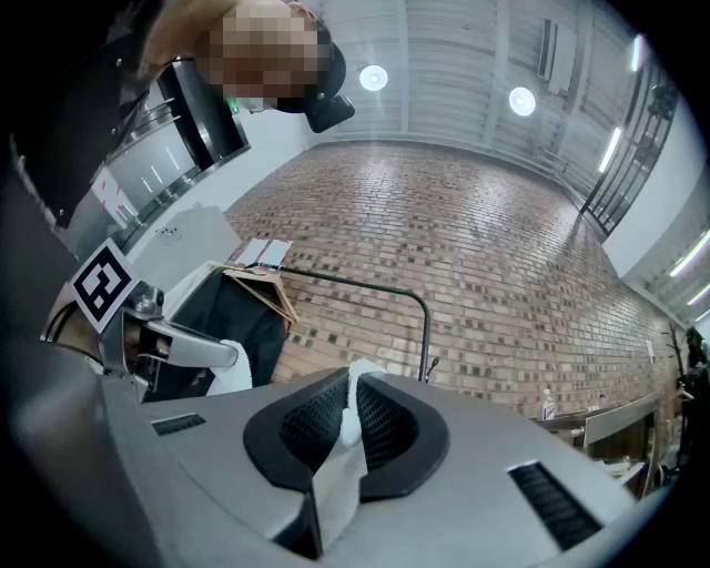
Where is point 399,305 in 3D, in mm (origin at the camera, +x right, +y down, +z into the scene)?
(244, 126, 890)

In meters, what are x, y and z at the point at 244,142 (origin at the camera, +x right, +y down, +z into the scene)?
(-1.564, -1.984, 1.692)

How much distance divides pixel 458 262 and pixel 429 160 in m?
2.098

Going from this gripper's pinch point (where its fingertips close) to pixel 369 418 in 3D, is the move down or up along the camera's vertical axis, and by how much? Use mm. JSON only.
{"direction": "down", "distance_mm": 34}

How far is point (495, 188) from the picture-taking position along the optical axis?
1.592 metres

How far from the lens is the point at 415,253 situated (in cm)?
107.9

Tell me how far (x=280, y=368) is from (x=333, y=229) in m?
1.039

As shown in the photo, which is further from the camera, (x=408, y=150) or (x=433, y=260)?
(x=408, y=150)

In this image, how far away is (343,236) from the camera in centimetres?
122.7

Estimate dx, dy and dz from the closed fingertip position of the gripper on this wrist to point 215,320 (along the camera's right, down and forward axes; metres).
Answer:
(-0.535, 0.093, 0.427)

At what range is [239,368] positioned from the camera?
161 mm

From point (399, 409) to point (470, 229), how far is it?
1.533 metres

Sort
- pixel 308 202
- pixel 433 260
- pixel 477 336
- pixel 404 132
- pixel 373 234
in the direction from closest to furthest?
1. pixel 477 336
2. pixel 433 260
3. pixel 373 234
4. pixel 308 202
5. pixel 404 132

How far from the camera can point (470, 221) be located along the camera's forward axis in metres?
1.233

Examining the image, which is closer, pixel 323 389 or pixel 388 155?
pixel 323 389

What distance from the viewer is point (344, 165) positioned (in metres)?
2.105

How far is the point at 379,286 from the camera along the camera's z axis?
72.7cm

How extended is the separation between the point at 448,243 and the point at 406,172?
1318mm

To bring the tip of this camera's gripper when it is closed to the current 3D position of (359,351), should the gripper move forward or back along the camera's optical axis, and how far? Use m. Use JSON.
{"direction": "forward", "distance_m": 0.674}

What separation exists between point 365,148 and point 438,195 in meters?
2.062

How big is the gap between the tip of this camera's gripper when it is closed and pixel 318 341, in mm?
778

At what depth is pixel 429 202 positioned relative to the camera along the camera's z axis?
4.639 feet

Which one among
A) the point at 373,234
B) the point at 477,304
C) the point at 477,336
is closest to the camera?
the point at 477,336

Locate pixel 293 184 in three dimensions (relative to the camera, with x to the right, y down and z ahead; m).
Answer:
(-0.791, -1.255, 1.898)

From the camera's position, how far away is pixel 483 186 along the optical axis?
1.601 meters

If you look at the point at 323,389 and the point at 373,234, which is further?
the point at 373,234

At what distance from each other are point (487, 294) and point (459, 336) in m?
0.351
